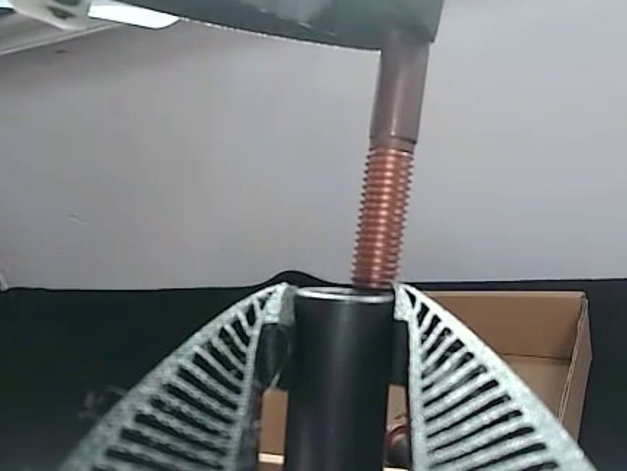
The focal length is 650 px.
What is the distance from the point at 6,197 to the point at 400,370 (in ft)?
2.423

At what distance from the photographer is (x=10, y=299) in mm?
754

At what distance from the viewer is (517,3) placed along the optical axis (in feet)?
1.401

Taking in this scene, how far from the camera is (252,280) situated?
637 mm

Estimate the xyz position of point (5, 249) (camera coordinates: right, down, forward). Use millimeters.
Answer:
(-356, 16, 802)

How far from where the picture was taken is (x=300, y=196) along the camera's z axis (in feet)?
1.884

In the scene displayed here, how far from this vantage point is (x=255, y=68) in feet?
1.793

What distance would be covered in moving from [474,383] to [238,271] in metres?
0.549

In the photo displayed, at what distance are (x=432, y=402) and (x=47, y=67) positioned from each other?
2.143ft

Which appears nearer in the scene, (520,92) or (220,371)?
(220,371)

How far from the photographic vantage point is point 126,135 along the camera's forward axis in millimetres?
644

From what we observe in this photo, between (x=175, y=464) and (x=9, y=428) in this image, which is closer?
(x=175, y=464)

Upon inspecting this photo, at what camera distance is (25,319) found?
680 mm

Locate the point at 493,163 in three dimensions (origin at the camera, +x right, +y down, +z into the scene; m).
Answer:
(0.134, -0.054, 0.477)

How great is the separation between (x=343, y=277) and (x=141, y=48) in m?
0.274

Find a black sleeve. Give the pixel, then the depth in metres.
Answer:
[333, 394], 0.122 metres

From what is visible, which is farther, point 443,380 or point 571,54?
point 571,54

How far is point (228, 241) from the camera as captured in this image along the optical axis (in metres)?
0.633
